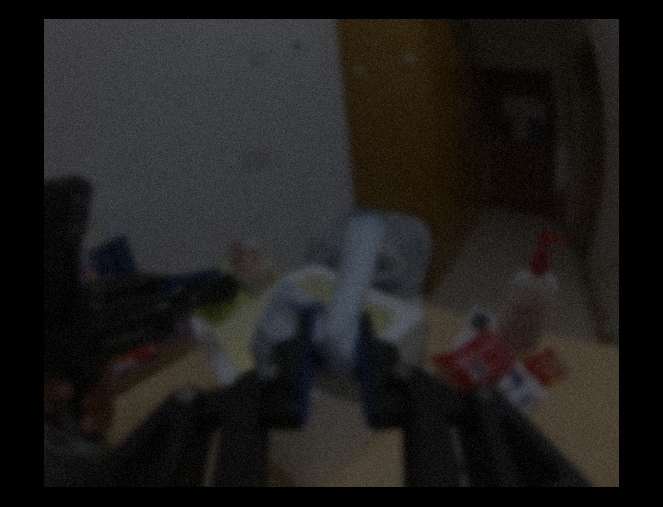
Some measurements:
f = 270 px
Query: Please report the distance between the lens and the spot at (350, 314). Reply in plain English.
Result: As far as I can tell, the spot at (350, 314) is 0.099 m from the camera.
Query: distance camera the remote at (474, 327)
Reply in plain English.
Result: Looking through the camera, the remote at (474, 327) is about 0.393 m away.
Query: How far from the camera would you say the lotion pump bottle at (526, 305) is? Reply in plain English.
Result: The lotion pump bottle at (526, 305) lies at roughly 0.299 m from the camera.
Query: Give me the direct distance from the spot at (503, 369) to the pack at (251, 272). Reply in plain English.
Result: distance from the spot at (503, 369) to the pack at (251, 272) is roughly 0.334 m
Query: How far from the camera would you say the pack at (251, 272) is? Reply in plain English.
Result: From where the picture was taken, the pack at (251, 272) is about 0.200 m away.
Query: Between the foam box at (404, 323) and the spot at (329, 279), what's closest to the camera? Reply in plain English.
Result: The nearer to the camera, of the foam box at (404, 323) and the spot at (329, 279), is the foam box at (404, 323).
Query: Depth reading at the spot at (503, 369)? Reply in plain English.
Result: The depth of the spot at (503, 369) is 0.286 m.
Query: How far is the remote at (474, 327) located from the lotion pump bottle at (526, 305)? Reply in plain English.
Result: The distance from the remote at (474, 327) to the lotion pump bottle at (526, 305) is 0.112 m.
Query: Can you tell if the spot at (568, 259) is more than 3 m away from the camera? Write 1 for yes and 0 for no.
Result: 0
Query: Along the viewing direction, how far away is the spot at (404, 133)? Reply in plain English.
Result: Relative to the camera, the spot at (404, 133) sits at a depth of 1.459 m.
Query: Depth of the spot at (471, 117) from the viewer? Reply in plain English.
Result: The distance from the camera to the spot at (471, 117) is 2.196 m.
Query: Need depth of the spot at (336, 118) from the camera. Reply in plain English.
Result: From where the picture was taken, the spot at (336, 118) is about 1.570 m away.
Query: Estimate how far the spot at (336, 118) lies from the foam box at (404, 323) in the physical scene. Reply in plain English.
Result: The foam box at (404, 323) and the spot at (336, 118) are 1.623 m apart.
